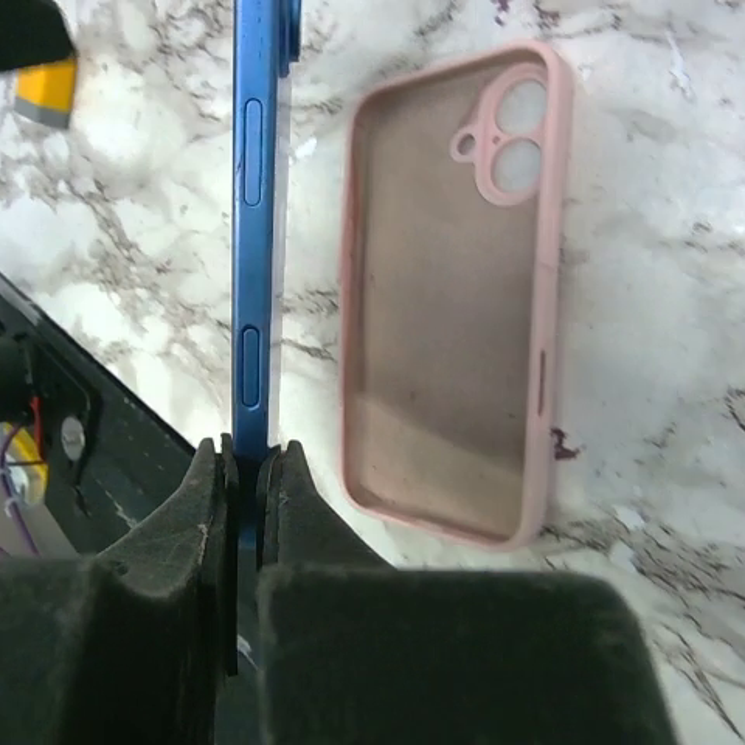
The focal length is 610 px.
(1) what is distance of the blue phone at pixel <267, 24> to the camera
Solution: About 3.9 inches
(2) Distance, the pink phone case at pixel <450, 249> to the blue phone at pixel <267, 24>?
Solution: About 4.7 inches
(3) What's the end-to-end length of the pink phone case at pixel <450, 249>?
Solution: About 6.2 inches
(4) Guess how far the pink phone case at pixel <450, 249> is from the lens.
Solution: About 8.0 inches
